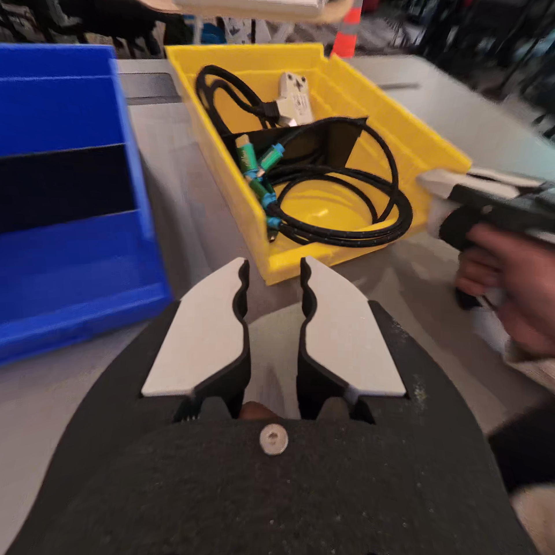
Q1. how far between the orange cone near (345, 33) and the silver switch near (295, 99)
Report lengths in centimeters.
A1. 180.8 cm

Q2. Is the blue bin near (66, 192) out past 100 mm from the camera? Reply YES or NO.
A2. YES

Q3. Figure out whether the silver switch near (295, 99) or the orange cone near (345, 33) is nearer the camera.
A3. The silver switch

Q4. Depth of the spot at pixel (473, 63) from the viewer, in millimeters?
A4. 2636 mm

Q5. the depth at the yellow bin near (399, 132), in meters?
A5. 0.261 m

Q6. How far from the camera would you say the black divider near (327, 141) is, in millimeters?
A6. 298 mm

